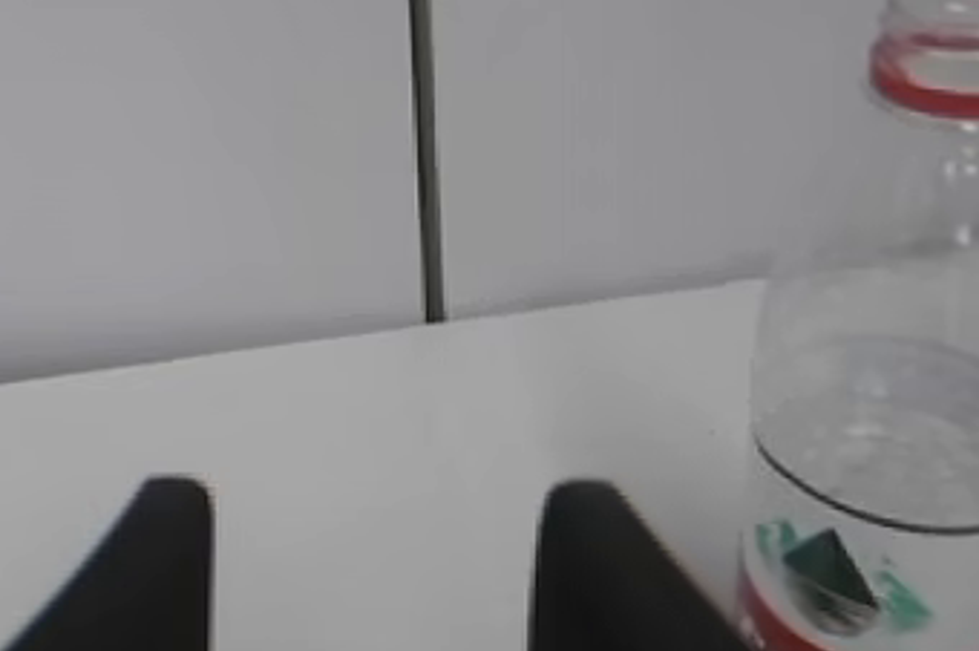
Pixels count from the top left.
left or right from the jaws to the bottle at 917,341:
right
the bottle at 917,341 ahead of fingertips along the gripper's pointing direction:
13.8 cm
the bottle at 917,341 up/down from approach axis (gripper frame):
5.3 cm down
